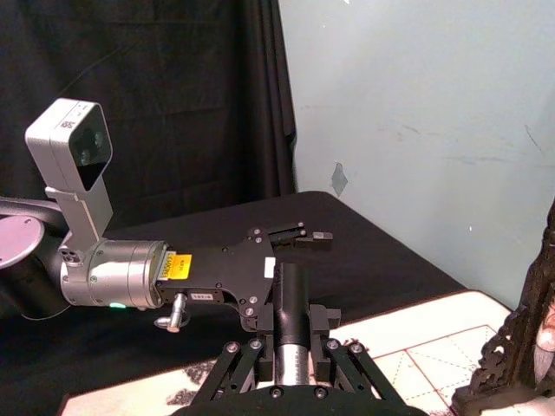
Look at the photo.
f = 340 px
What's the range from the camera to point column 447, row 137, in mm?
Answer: 437
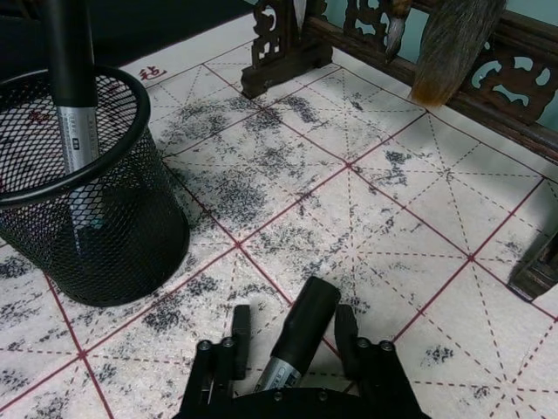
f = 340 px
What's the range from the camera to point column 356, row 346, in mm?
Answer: 140
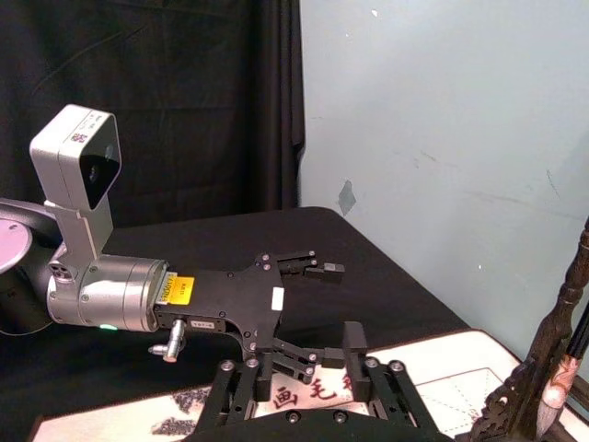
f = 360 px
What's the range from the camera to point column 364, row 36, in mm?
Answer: 613
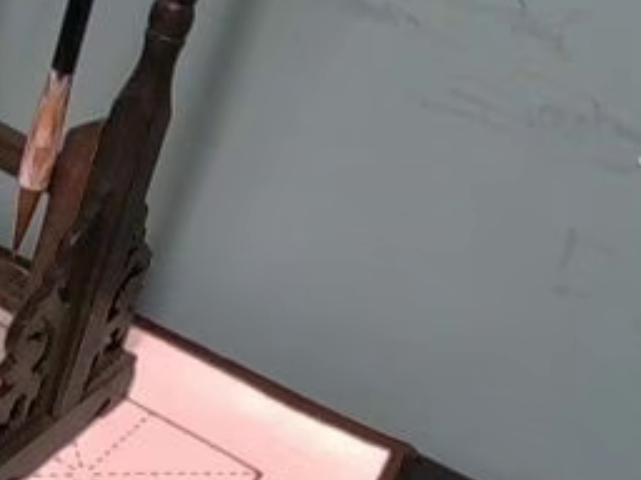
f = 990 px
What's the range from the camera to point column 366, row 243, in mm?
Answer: 418
